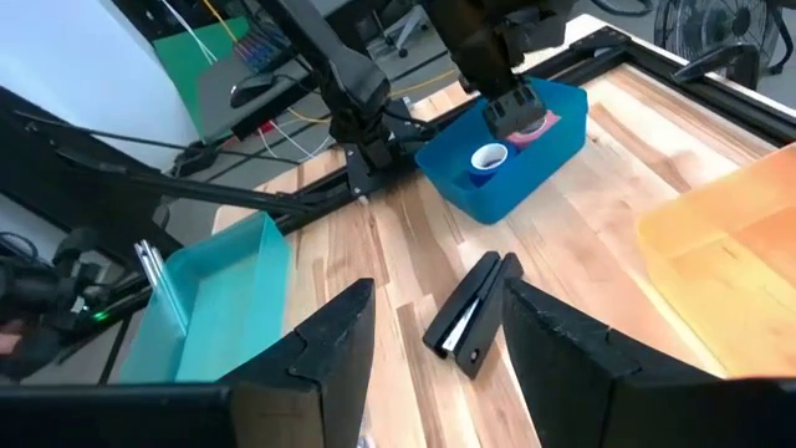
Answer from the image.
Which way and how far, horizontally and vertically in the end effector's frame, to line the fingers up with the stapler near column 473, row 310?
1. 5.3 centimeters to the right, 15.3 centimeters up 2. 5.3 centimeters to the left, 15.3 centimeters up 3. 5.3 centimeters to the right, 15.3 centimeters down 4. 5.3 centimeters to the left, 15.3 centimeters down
3.

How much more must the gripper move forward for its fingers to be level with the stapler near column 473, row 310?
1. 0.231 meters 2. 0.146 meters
1.

